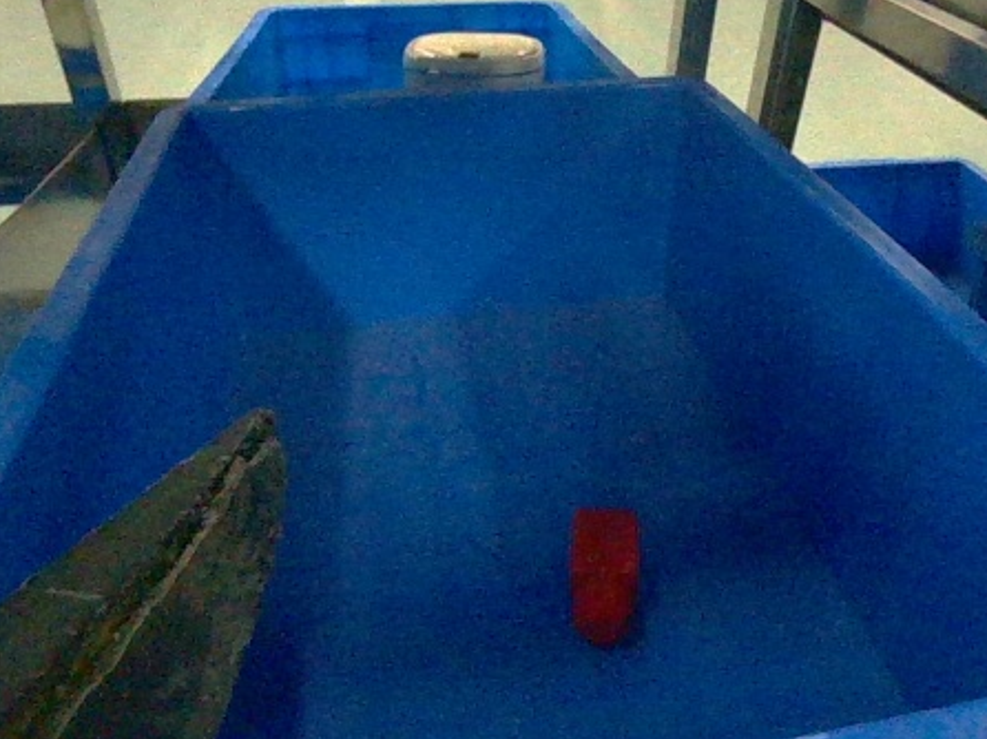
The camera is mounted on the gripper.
the red block long side ... 6.1 cm.
grip width for the red block ... 3.0 cm.
measured depth of the red block ... 41.5 cm.
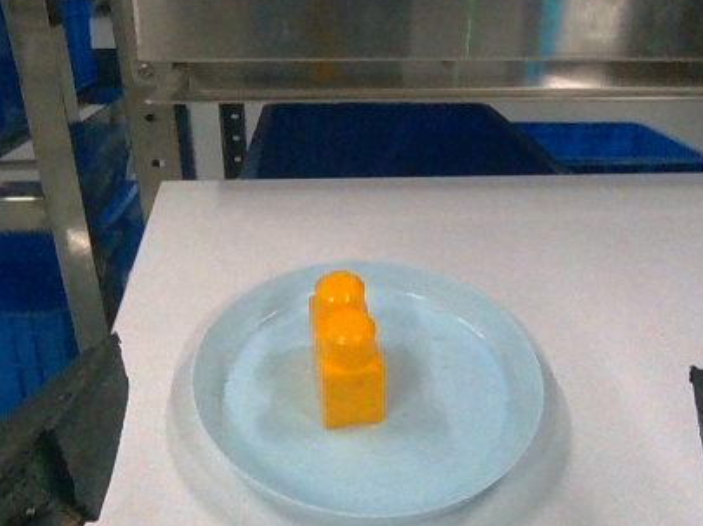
the glossy orange-yellow plastic brick at (346, 351) long side ... 7.7 cm.
grip width for the glossy orange-yellow plastic brick at (346, 351) ... 3.2 cm.
measured depth of the glossy orange-yellow plastic brick at (346, 351) ... 33.3 cm.
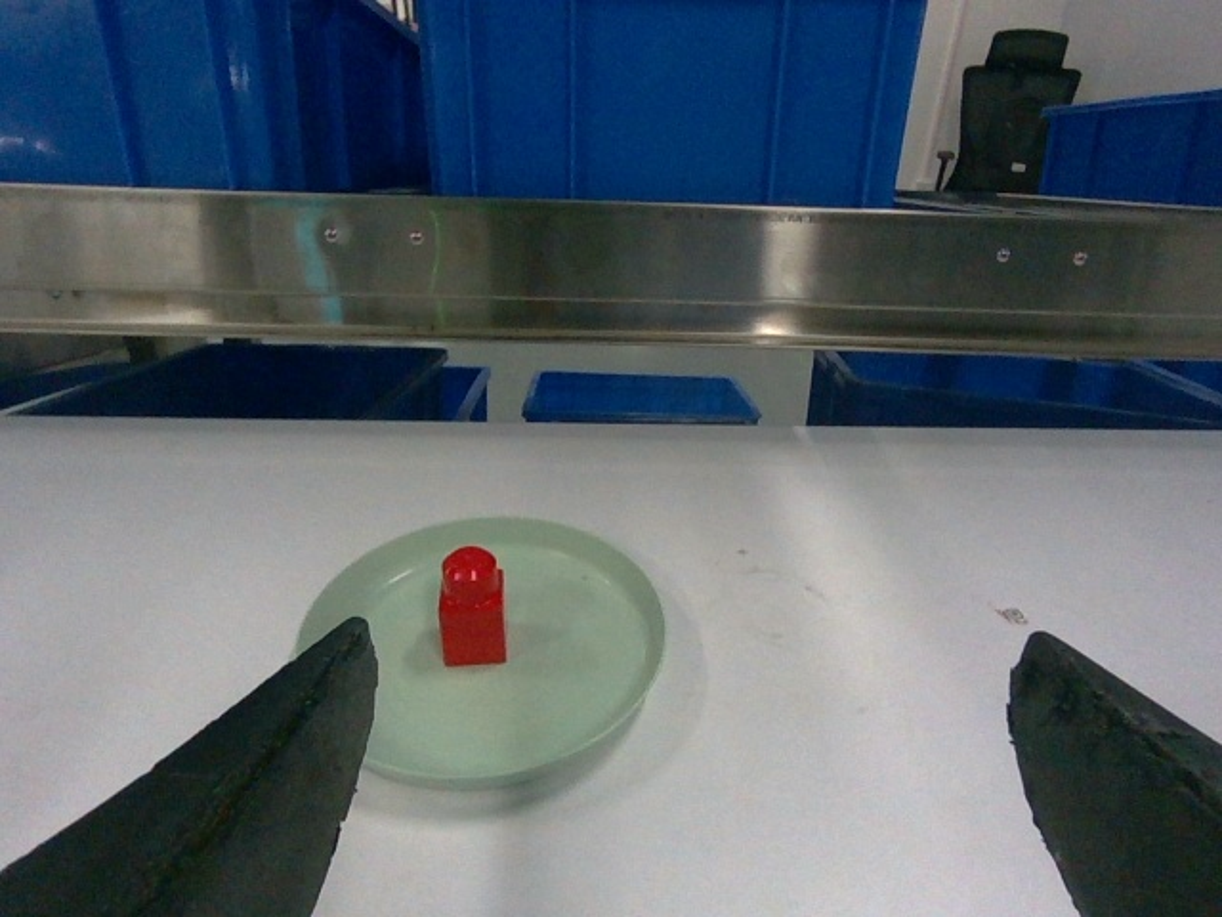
measured depth of the red block ... 36.0 cm.
